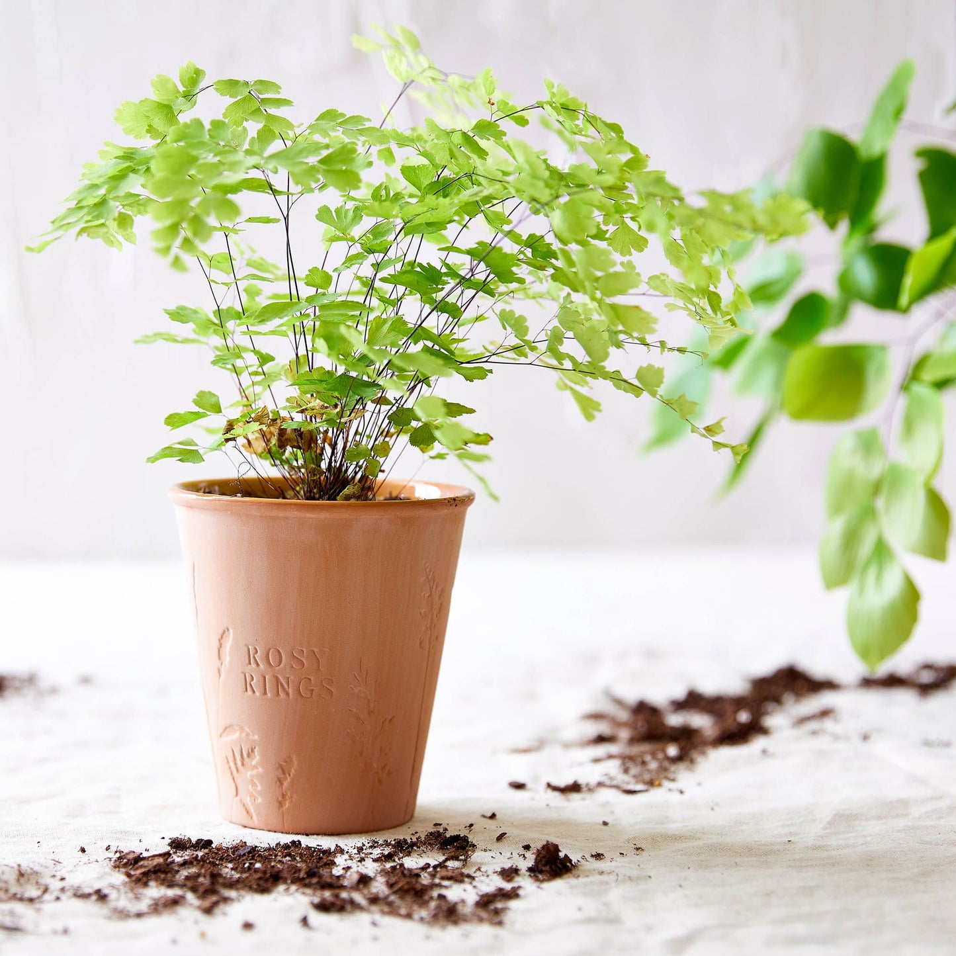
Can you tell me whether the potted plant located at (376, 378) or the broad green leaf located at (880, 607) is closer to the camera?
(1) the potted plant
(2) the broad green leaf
(1)
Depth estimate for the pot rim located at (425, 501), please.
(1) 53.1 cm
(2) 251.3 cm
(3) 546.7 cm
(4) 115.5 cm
(1)
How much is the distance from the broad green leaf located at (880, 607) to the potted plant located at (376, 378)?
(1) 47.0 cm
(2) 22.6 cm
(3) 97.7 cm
(2)
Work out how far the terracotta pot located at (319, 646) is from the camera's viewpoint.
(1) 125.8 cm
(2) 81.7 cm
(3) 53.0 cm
(3)
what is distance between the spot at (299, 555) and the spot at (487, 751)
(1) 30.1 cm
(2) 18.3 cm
(2)
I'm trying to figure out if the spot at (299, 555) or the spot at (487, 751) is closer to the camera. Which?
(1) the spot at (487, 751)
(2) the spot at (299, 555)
(2)
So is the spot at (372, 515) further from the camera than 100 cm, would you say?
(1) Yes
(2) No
(2)
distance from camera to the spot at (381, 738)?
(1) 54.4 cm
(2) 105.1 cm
(1)
